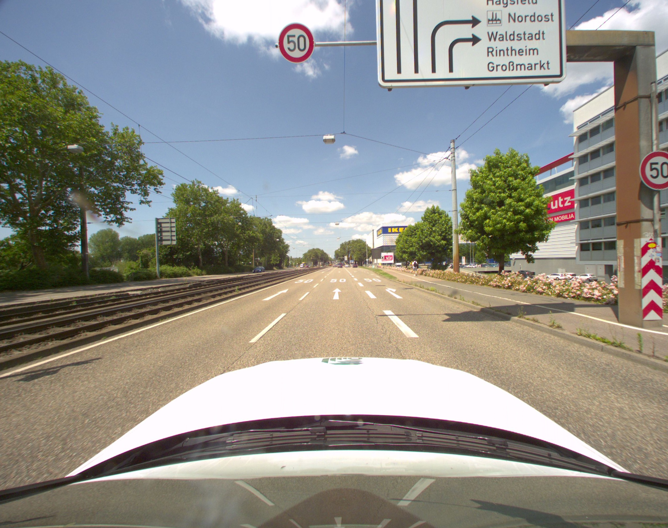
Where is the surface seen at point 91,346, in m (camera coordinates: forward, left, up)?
(5.11, 5.06, -1.70)

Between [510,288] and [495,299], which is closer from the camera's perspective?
[495,299]

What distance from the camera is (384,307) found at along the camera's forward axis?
8.81 meters

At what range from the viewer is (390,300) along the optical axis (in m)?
10.6

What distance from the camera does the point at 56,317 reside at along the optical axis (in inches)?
328

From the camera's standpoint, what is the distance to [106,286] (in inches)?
924

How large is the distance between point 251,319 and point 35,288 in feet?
74.9

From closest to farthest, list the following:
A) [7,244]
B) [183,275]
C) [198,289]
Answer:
[198,289] → [7,244] → [183,275]

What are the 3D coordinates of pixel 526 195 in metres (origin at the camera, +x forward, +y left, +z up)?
(12.14, -9.11, 3.19)

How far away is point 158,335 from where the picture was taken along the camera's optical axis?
5898 millimetres

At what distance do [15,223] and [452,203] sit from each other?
35.6 m

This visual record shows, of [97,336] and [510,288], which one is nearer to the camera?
[97,336]

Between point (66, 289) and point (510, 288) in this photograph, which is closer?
point (510, 288)

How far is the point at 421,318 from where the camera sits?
23.5 ft

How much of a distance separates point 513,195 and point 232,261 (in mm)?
55121

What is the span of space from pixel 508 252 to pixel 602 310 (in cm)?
744

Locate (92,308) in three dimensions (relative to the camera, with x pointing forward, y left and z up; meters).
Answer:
(10.98, 10.82, -1.98)

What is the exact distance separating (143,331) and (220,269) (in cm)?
4806

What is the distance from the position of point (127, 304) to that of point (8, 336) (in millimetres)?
4913

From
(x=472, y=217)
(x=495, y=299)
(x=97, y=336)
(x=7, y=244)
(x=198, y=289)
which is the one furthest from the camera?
(x=7, y=244)

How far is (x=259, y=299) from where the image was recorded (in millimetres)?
11903

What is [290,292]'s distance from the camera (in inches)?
574

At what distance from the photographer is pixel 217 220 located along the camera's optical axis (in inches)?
1709
